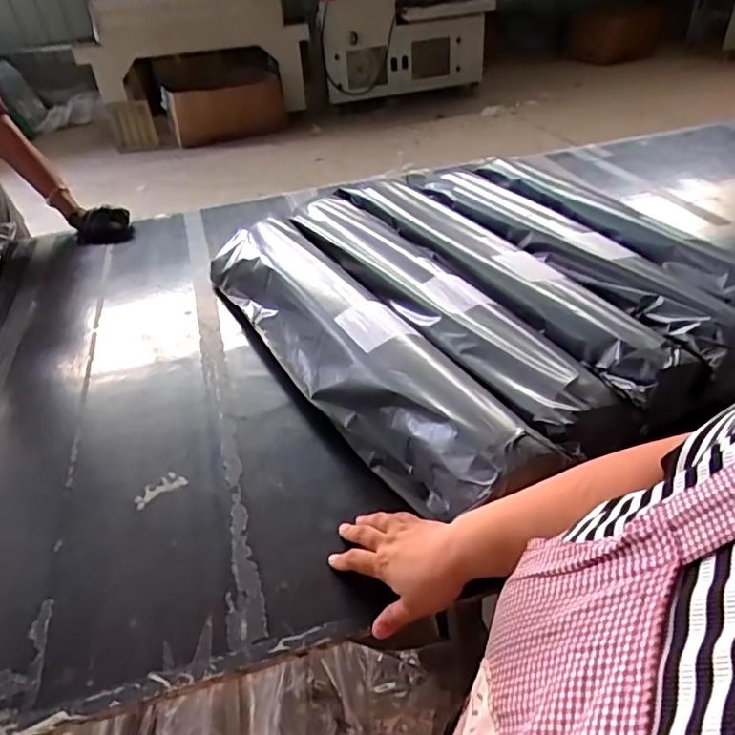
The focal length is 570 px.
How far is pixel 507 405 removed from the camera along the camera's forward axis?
656 millimetres

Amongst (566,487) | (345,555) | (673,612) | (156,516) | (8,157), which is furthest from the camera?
(8,157)

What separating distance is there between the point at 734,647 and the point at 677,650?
0.025 meters

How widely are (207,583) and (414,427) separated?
0.285 metres

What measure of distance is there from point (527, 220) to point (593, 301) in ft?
0.817

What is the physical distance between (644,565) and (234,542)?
0.494 meters

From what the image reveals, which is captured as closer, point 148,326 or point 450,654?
point 450,654

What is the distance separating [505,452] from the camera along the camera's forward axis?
1.943ft

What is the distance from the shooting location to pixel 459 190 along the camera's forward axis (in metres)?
1.131

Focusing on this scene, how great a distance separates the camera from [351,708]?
899 mm

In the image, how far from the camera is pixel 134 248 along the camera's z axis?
4.131ft

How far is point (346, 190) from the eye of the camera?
118.5 cm

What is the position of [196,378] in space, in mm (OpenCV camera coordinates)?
(-265, 17, 886)

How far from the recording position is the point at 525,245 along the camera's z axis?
0.972 m

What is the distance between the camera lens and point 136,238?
1.297 metres

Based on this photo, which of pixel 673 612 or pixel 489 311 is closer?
pixel 673 612

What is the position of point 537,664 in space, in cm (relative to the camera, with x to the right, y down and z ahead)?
(8.6, 15.0, 28.8)

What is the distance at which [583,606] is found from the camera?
28.5 cm

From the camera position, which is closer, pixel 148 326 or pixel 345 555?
pixel 345 555

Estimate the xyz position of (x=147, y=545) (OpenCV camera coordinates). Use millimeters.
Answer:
(-257, 208, 668)

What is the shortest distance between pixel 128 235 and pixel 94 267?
0.119m

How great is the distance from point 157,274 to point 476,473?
859mm

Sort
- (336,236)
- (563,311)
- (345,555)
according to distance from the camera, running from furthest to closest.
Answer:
(336,236) → (563,311) → (345,555)
